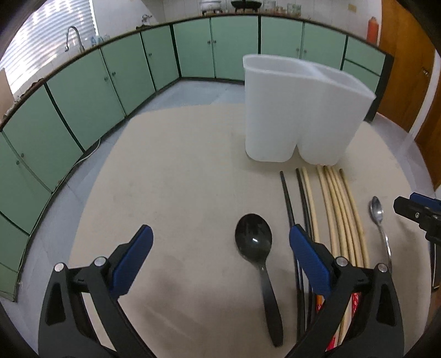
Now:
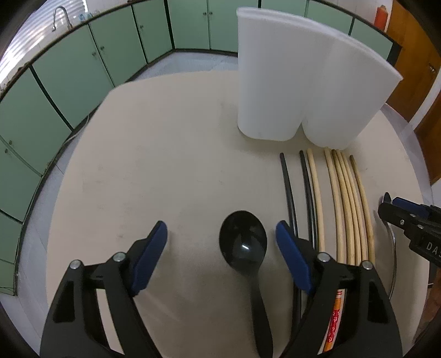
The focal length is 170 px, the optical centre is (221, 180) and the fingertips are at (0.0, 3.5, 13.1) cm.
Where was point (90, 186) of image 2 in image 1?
[120, 198]
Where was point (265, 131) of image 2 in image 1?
[267, 155]
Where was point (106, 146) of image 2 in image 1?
[132, 167]
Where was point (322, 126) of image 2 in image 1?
[313, 147]
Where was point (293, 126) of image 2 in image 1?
[290, 150]
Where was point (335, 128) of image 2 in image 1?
[323, 147]
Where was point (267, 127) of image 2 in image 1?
[269, 152]
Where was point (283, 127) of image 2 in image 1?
[281, 151]
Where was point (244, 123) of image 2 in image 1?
[251, 149]
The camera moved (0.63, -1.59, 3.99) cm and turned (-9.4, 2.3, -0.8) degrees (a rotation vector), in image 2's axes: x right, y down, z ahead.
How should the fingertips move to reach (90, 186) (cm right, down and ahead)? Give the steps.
Same point in image 1: (120, 198)
Lens distortion: too large to triangulate
Estimated depth ≈ 14.8 cm
Right of the camera ≈ -14.7 cm
Down from the camera ≈ 0.6 cm
From the fingertips = (right, down, depth) − fingertips = (-14.7, 0.6, 14.8) − (0.0, 3.5, 13.1) = (-14.7, -2.9, 1.7) cm
Between the fingers? no
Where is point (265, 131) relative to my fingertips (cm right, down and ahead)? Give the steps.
Same point in image 1: (267, 155)
Lens distortion: small
With the camera's turn undone = (267, 155) rotated by (9.4, -2.3, 0.8) degrees = (262, 127)
Disparity in y = 127 − 131 = -4 px, too small to triangulate
Estimated depth ≈ 15.8 cm
Right of the camera ≈ 4.3 cm
Down from the camera ≈ -4.8 cm
From the fingertips = (right, down, depth) − fingertips = (4.3, -4.8, 15.8) − (0.0, 3.5, 13.1) = (4.3, -8.3, 2.7) cm
Between the fingers? no
